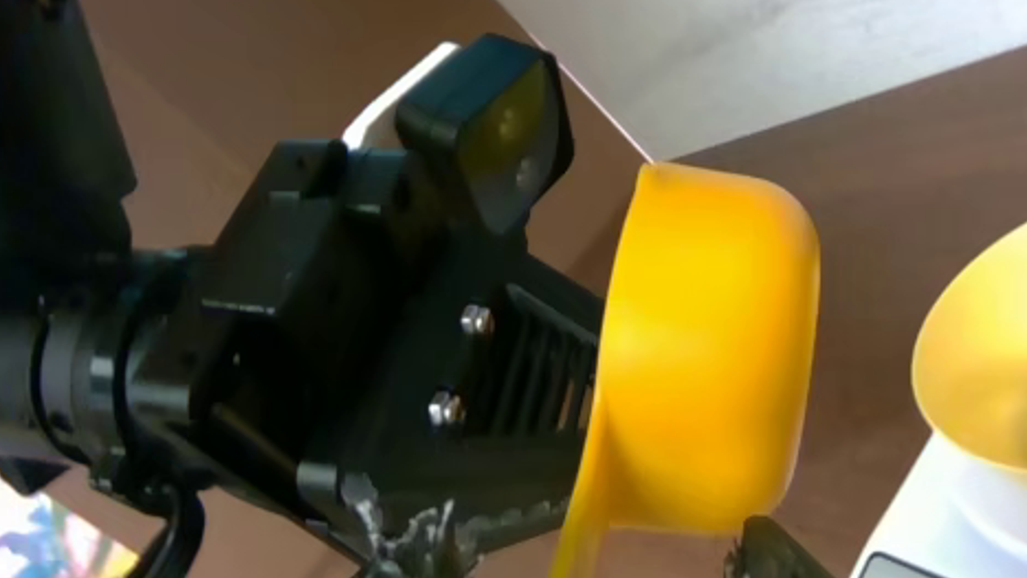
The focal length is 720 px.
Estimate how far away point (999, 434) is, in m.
0.261
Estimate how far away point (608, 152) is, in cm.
106.7
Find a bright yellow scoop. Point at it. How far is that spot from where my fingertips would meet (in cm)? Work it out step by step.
Where the fingertips would meet: at (601, 549), depth ≈ 9.5 cm
Bright yellow scoop: at (713, 286), depth ≈ 10.2 cm
Forward = object depth − fingertip depth = 10.2 − 9.5 = 0.7 cm
Right of the fingertips ≈ 1.6 cm
Down from the fingertips ≈ -3.5 cm
Distance = √(forward² + right² + down²) = √(0.7² + 1.6² + (-3.5)²) = 3.9 cm
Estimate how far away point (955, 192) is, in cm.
48.0
